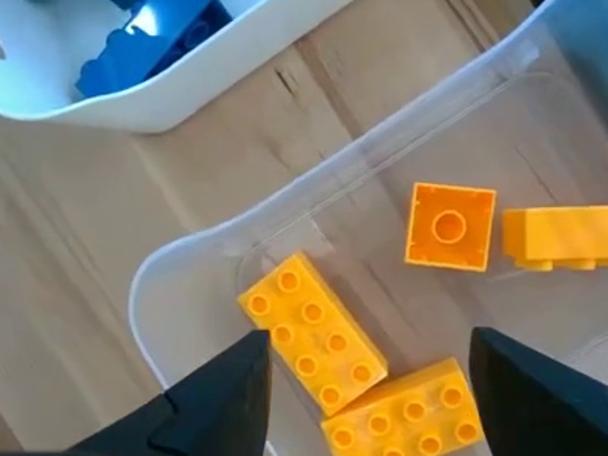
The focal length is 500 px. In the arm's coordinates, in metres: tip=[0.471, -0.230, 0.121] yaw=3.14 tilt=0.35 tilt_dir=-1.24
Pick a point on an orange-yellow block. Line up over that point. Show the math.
Orange-yellow block: at (409, 422)
Going straight down, the gripper lands at: (380, 296)
Offset right in the picture ≈ 0.012 m
Offset up in the picture ≈ -0.050 m
Picture right, in the arm's axes = (cos(yaw), sin(yaw)) = (cos(3.14), sin(3.14)) = (-1.000, 0.002)
Picture up, in the arm's axes = (-sin(yaw), cos(yaw)) = (-0.002, -1.000)
Move = offset right * picture right + offset up * picture up = 0.012 * (-1.000, 0.002) + (-0.050) * (-0.002, -1.000) = (-0.012, 0.050) m
Target = tip + move = (0.471, -0.230) + (-0.012, 0.050) = (0.459, -0.180) m
Length of the move = sqrt((-0.012)^2 + 0.050^2) = 0.051 m
Lined up before the move (within 0.02 m)? 0.051 >= 0.02, so no
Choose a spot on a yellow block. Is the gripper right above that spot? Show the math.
Yellow block: at (294, 307)
Going straight down, the gripper lands at: (380, 296)
Offset right in the picture ≈ -0.036 m
Offset up in the picture ≈ -0.003 m
Picture right, in the arm's axes = (cos(yaw), sin(yaw)) = (cos(3.14), sin(3.14)) = (-1.000, 0.002)
Picture up, in the arm's axes = (-sin(yaw), cos(yaw)) = (-0.002, -1.000)
Move = offset right * picture right + offset up * picture up = -0.036 * (-1.000, 0.002) + (-0.003) * (-0.002, -1.000) = (0.036, 0.003) m
Target = tip + move = (0.471, -0.230) + (0.036, 0.003) = (0.507, -0.227) m
Length of the move = sqrt(0.036^2 + 0.003^2) = 0.036 m
Lined up (within 0.02 m)? 0.036 >= 0.02, so no
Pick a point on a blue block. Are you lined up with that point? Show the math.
Blue block: at (181, 14)
Going straight down, the gripper lands at: (380, 296)
Offset right in the picture ≈ -0.077 m
Offset up in the picture ≈ 0.112 m
Picture right, in the arm's axes = (cos(yaw), sin(yaw)) = (cos(3.14), sin(3.14)) = (-1.000, 0.002)
Picture up, in the arm's axes = (-sin(yaw), cos(yaw)) = (-0.002, -1.000)
Move = offset right * picture right + offset up * picture up = -0.077 * (-1.000, 0.002) + 0.112 * (-0.002, -1.000) = (0.077, -0.112) m
Target = tip + move = (0.471, -0.230) + (0.077, -0.112) = (0.548, -0.342) m
Length of the move = sqrt(0.077^2 + (-0.112)^2) = 0.136 m
Lined up (within 0.02 m)? 0.136 >= 0.02, so no
